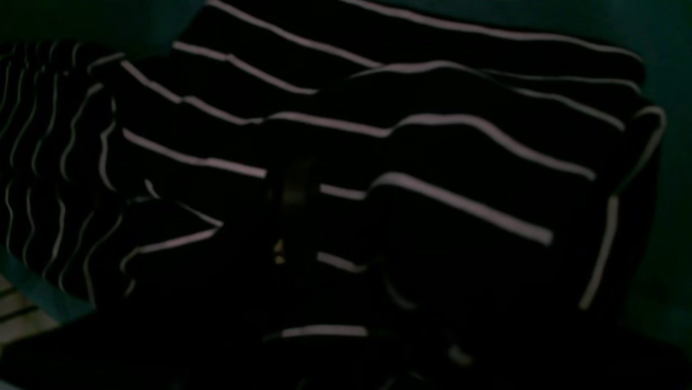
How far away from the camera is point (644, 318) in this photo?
132mm

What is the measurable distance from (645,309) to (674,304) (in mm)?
12

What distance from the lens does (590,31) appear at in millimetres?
127

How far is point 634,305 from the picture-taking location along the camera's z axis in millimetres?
132

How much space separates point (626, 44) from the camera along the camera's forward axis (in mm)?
126

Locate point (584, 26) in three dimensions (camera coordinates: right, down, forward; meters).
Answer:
(0.104, -0.074, 0.128)

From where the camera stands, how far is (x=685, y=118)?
0.405 feet

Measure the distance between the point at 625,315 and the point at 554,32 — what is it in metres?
0.130

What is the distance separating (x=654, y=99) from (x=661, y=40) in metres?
0.025

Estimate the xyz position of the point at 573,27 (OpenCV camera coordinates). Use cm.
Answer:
(10.0, -7.3, 12.9)

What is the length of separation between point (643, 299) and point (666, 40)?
0.113 m

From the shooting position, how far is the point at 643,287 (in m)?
0.131

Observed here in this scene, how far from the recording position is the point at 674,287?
12.8 centimetres

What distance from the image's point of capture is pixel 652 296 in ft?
0.428

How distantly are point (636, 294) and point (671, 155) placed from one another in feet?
0.207

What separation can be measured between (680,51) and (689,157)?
1.78 inches

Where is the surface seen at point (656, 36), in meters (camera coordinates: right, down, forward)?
(0.132, -0.068, 0.124)

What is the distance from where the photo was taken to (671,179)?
0.126 meters
